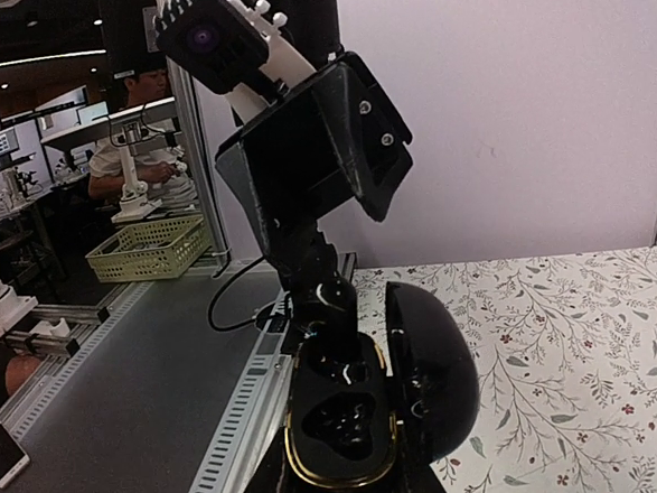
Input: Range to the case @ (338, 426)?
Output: Around 0.077 meters.
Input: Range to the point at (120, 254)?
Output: Around 0.832 meters.
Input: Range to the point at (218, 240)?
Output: Around 0.834 meters.
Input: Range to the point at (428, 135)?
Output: Around 0.680 meters.
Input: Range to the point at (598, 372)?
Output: Around 0.395 meters.
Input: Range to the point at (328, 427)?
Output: Around 0.077 meters.
